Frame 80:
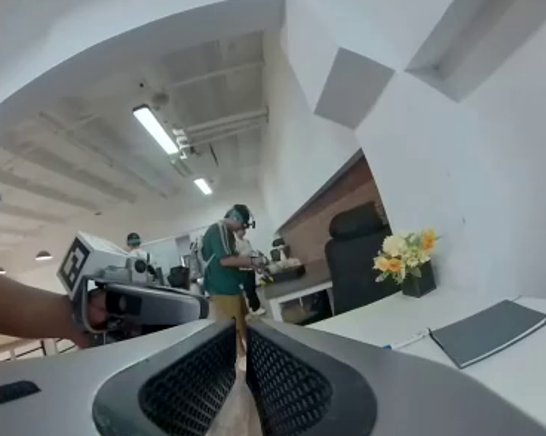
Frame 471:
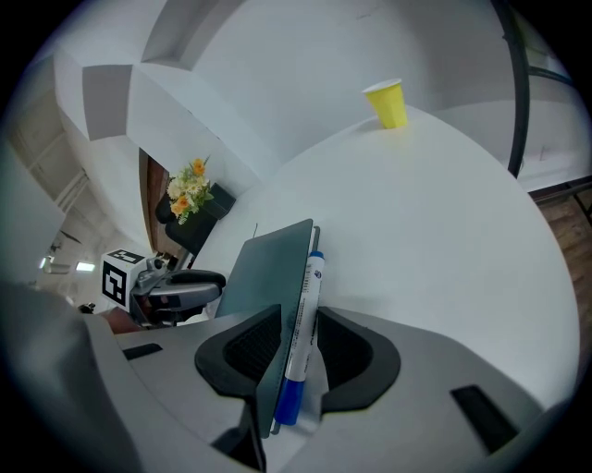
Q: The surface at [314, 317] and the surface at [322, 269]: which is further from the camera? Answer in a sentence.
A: It's the surface at [322, 269].
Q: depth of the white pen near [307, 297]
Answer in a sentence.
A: The white pen near [307, 297] sits about 0.4 feet away.
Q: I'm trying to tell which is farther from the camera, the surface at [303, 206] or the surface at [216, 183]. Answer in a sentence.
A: The surface at [216, 183] sits farther back.
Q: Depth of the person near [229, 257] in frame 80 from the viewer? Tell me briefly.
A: Approximately 6.1 feet.
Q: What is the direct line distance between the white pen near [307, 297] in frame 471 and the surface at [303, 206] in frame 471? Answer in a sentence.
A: That's roughly 0.5 feet.
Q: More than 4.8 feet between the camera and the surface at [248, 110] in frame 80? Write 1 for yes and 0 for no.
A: 1
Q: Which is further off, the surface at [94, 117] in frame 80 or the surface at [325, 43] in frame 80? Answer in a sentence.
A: The surface at [94, 117] in frame 80 is the farther one.
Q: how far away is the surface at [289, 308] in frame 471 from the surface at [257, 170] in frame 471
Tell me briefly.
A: approx 1.7 feet
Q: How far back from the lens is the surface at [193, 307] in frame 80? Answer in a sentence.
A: It's 0.6 feet away.
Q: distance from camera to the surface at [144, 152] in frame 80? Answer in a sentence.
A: I'd estimate 11.4 feet.
